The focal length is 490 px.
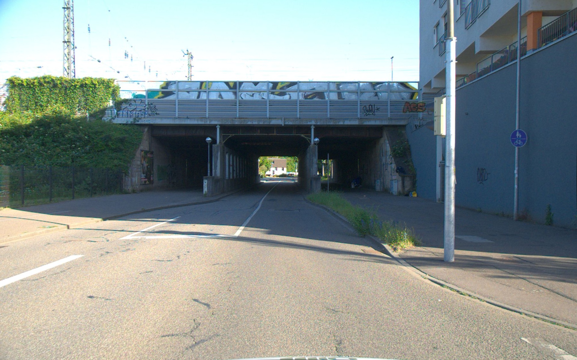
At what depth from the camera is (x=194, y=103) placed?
4009cm

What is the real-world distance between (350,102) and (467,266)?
3205cm

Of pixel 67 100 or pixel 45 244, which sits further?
pixel 67 100

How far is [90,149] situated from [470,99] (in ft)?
87.5

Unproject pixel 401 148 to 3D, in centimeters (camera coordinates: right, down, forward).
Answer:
(827, -212, 3702)

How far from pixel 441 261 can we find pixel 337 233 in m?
4.91

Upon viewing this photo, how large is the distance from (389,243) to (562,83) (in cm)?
825

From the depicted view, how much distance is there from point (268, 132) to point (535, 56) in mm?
27278

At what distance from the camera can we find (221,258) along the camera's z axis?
933 cm

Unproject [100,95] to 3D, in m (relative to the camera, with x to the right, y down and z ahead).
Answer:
(-15.85, -6.40, 39.89)

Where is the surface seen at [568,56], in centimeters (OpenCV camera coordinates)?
(840, -352, 1484)

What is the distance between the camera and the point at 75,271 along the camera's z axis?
8.36 m

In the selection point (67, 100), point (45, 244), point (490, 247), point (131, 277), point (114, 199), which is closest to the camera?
point (131, 277)

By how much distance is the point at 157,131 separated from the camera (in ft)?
137

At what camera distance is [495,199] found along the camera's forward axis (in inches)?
782

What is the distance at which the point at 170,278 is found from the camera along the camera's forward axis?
298 inches

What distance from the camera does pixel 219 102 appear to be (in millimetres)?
40079

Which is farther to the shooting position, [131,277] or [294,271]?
[294,271]

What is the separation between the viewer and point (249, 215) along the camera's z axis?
19.5 meters

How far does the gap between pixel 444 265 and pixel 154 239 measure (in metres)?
7.12

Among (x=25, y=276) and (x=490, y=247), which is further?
(x=490, y=247)

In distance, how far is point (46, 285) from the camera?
23.4 feet

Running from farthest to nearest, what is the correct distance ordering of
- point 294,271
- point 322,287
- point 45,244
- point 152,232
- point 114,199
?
point 114,199
point 152,232
point 45,244
point 294,271
point 322,287
